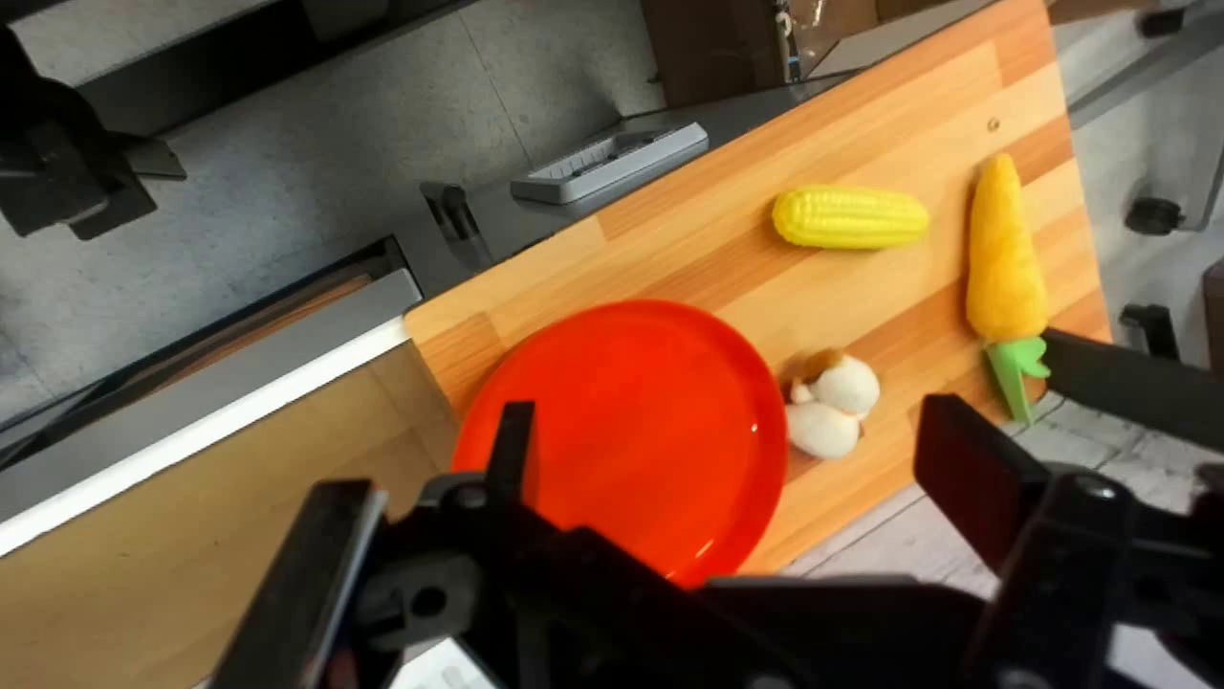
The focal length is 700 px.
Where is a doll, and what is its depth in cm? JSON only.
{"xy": [831, 407], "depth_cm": 37.7}
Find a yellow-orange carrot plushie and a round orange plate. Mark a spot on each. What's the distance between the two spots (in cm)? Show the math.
Yellow-orange carrot plushie: pixel (1004, 258), depth ≈ 39.6 cm
Round orange plate: pixel (631, 412), depth ≈ 36.9 cm
Gap across the image ≈ 22.7 cm
Depth gap = 39.6 - 36.9 = 2.7 cm
Distance = sqrt(gap across the image^2 + depth gap^2) = sqrt(22.7^2 + 2.7^2) = 22.9 cm
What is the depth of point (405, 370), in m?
0.419
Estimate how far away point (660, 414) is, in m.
0.374
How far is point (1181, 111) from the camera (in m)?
1.153
